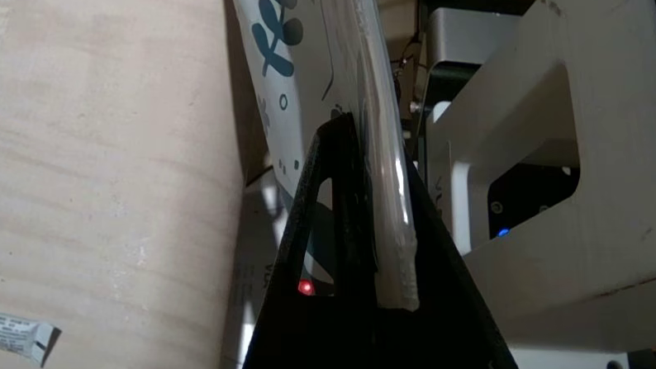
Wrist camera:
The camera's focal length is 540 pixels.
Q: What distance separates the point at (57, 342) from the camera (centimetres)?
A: Approx. 22.7 centimetres
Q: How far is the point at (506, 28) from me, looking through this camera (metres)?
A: Approx. 0.434 metres
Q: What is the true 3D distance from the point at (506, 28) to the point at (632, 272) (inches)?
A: Approx. 12.0 inches
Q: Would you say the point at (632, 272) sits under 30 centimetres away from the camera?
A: Yes
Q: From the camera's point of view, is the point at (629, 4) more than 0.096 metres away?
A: Yes
